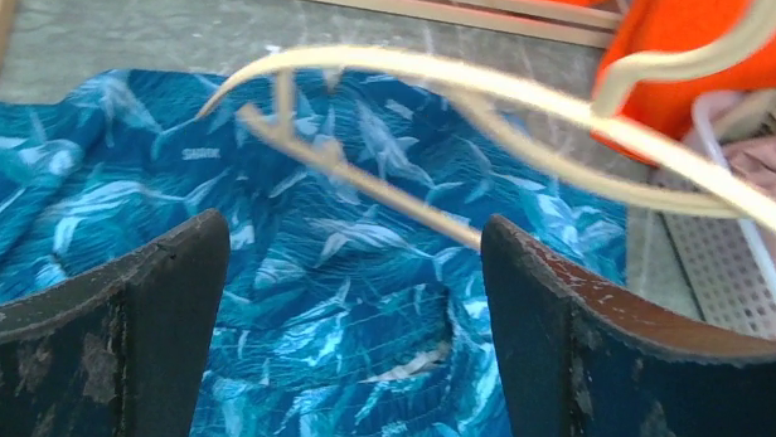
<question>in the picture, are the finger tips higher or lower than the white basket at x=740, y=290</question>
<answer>higher</answer>
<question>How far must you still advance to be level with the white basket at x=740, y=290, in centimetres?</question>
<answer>approx. 11.0 centimetres</answer>
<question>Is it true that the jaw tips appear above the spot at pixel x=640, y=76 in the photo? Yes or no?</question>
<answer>no</answer>
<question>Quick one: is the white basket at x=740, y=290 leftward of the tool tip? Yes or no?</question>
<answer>no</answer>
